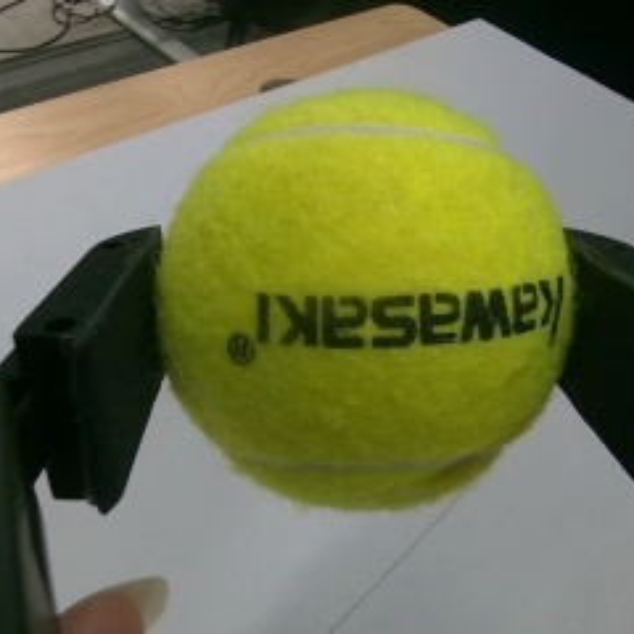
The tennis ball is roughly 53 mm across.
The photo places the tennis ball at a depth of 62 mm.
